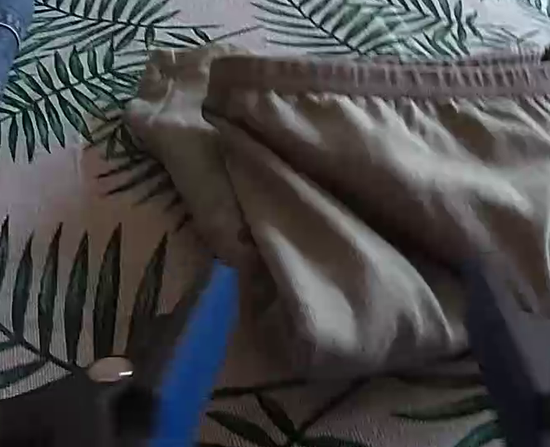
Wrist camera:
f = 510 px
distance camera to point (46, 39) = 10 inches
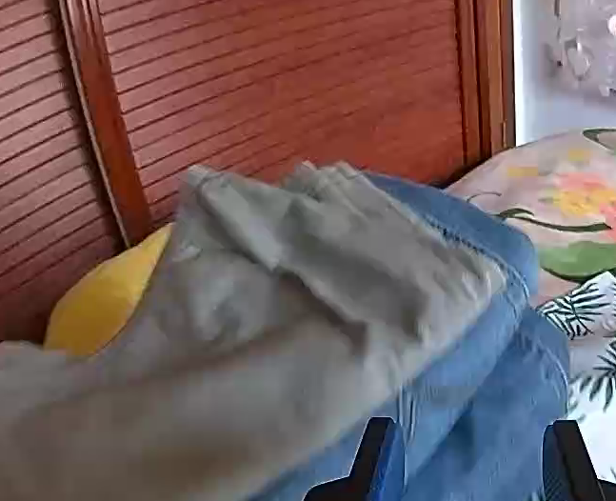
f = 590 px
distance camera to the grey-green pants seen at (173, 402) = 9 inches
